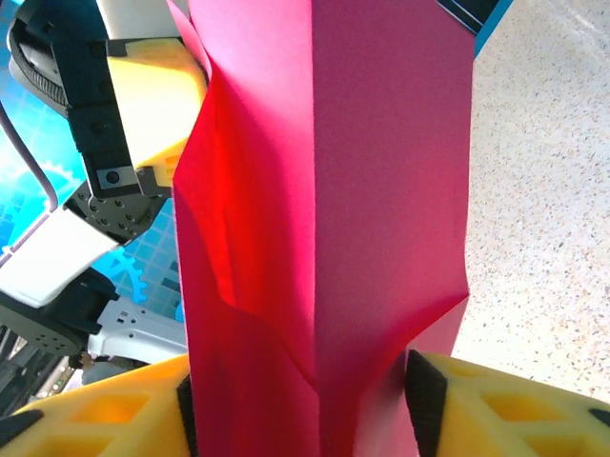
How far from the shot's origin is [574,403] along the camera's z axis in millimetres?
64

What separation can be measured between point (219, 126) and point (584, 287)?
1.138ft

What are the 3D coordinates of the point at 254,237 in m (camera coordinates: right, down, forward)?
(-0.010, 0.001, 0.074)

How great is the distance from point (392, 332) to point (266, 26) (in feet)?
0.232

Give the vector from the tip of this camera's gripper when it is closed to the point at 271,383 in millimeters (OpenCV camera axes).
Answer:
(-9, -3, -16)

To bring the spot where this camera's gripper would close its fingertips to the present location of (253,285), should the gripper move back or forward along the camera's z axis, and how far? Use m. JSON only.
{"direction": "back", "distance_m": 0.017}

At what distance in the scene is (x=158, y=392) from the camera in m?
0.069

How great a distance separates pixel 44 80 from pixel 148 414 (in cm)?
24.1

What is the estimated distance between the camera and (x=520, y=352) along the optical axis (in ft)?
1.082

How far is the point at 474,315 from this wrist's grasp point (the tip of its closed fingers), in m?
0.358

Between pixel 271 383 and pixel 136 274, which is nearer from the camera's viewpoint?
pixel 271 383

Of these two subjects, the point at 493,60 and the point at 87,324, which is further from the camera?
the point at 493,60

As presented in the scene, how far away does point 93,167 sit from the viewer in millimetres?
170

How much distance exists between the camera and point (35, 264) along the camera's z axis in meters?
0.352

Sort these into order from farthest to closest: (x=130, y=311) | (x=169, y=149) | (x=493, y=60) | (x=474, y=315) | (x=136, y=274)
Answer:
(x=136, y=274) → (x=493, y=60) → (x=130, y=311) → (x=474, y=315) → (x=169, y=149)

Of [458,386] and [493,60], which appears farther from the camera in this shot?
[493,60]

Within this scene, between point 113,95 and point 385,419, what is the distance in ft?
0.533

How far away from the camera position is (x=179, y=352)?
457 millimetres

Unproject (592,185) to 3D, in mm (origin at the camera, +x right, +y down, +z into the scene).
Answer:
(267, -44, 344)

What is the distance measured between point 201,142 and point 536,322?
0.357 meters

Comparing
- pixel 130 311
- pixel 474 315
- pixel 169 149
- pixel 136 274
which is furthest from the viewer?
pixel 136 274

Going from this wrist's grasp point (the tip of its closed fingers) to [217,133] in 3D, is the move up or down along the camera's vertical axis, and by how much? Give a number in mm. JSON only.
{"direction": "up", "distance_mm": 54}

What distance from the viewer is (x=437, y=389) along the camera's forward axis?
2.87 inches

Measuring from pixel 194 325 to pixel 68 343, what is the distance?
437 millimetres

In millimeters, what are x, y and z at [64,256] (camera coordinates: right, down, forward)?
(-220, 22, 336)

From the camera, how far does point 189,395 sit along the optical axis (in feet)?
0.239

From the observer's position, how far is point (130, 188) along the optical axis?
18.0 cm
